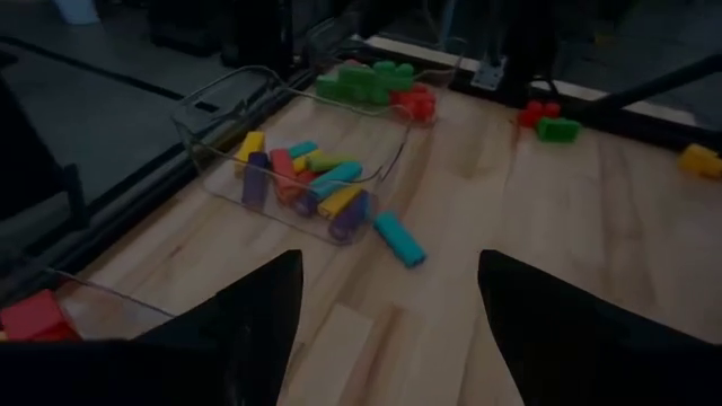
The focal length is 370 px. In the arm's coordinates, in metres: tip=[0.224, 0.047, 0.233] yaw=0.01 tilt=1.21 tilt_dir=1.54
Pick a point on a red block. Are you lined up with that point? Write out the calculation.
Red block: pixel (36, 321)
Spot straight below the gripper: below the picture
Error right in the picture ≈ -0.229 m
Error up in the picture ≈ 0.072 m
Picture right, in the arm's axes = (cos(yaw), sin(yaw)) = (cos(0.01), sin(0.01)) = (1.000, 0.010)
Picture up, in the arm's axes = (-sin(yaw), cos(yaw)) = (-0.010, 1.000)
Move = error right × picture right + error up × picture up = -0.229 × (1.000, 0.010) + 0.072 × (-0.010, 1.000) = (-0.230, 0.070) m
New position = tip + move = (0.224, 0.047) + (-0.230, 0.070) = (-0.006, 0.117) m
Length of the move = √((-0.230)² + 0.070²) = 0.240 m
Lined up (within 0.02 m)? 0.240 ≥ 0.02, so no
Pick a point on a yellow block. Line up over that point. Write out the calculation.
Yellow block: pixel (336, 201)
Spot straight below the gripper: below the picture
Error right in the picture ≈ -0.022 m
Error up in the picture ≈ 0.274 m
Picture right, in the arm's axes = (cos(yaw), sin(yaw)) = (cos(0.01), sin(0.01)) = (1.000, 0.010)
Picture up, in the arm's axes = (-sin(yaw), cos(yaw)) = (-0.010, 1.000)
Move = error right × picture right + error up × picture up = -0.022 × (1.000, 0.010) + 0.274 × (-0.010, 1.000) = (-0.025, 0.274) m
New position = tip + move = (0.224, 0.047) + (-0.025, 0.274) = (0.199, 0.321) m
Length of the move = √((-0.025)² + 0.274²) = 0.275 m
Lined up already (within 0.02 m)? 0.275 ≥ 0.02, so no
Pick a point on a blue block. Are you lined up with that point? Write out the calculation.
Blue block: pixel (410, 253)
Spot straight below the gripper: below the picture
Error right in the picture ≈ 0.064 m
Error up in the picture ≈ 0.204 m
Picture right, in the arm's axes = (cos(yaw), sin(yaw)) = (cos(0.01), sin(0.01)) = (1.000, 0.010)
Picture up, in the arm's axes = (-sin(yaw), cos(yaw)) = (-0.010, 1.000)
Move = error right × picture right + error up × picture up = 0.064 × (1.000, 0.010) + 0.204 × (-0.010, 1.000) = (0.062, 0.205) m
New position = tip + move = (0.224, 0.047) + (0.062, 0.205) = (0.286, 0.252) m
Length of the move = √(0.062² + 0.205²) = 0.214 m
Lined up (within 0.02 m)? 0.214 ≥ 0.02, so no
